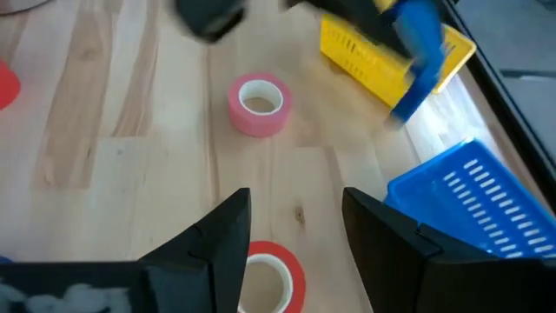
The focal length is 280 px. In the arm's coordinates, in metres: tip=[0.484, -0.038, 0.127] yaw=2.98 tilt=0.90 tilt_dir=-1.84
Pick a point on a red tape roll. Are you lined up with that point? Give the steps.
Red tape roll: pixel (271, 277)
Where the gripper would land if lowered vertically: (271, 259)
Gap right in the image ≈ 0.002 m
Gap up in the image ≈ -0.009 m
Image right, in the arm's axes = (cos(yaw), sin(yaw)) = (cos(2.98), sin(2.98)) = (-0.987, 0.161)
Image up, in the arm's axes = (-sin(yaw), cos(yaw)) = (-0.161, -0.987)
Move = gap right * image right + gap up * image up = 0.002 * (-0.987, 0.161) + (-0.009) * (-0.161, -0.987) = (-0.001, 0.009) m
New position = tip + move = (0.484, -0.038) + (-0.001, 0.009) = (0.483, -0.029) m
Length of the move = sqrt((-0.001)^2 + 0.009^2) = 0.009 m
Lined up (within 0.02 m)? 0.009 < 0.02, so yes
